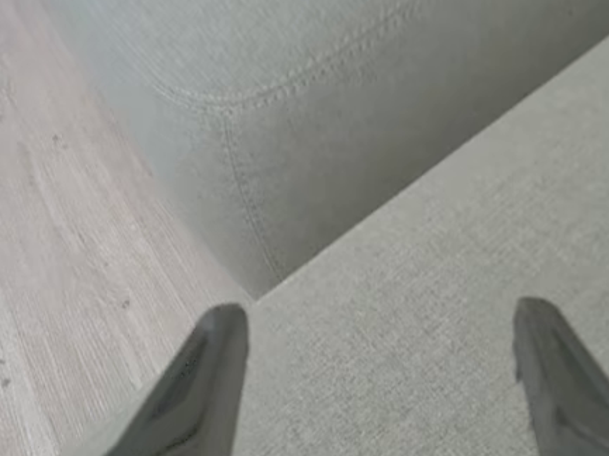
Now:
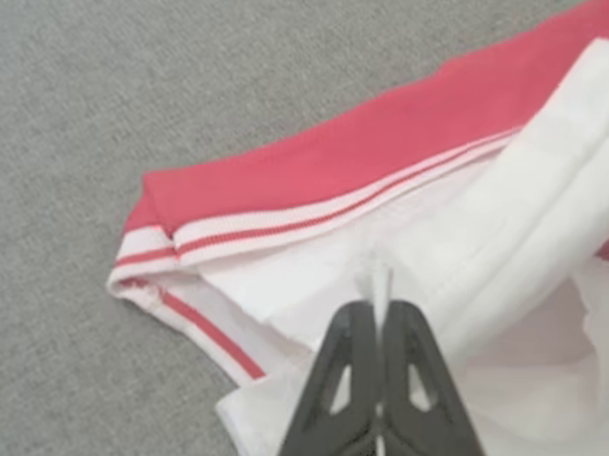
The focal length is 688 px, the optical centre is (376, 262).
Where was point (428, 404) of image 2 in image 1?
moved
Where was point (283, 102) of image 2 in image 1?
out of view
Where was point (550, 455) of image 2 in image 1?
out of view
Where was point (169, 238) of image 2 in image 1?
out of view
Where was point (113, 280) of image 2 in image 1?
out of view
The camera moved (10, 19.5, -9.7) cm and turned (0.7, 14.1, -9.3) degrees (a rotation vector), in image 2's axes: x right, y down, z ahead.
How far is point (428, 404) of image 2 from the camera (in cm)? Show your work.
Match in image 1: it moved, so can't triangulate
Depth: about 8.5 cm
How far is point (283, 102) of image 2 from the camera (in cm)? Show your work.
Match in image 1: out of view, so can't triangulate
Depth: about 24.3 cm
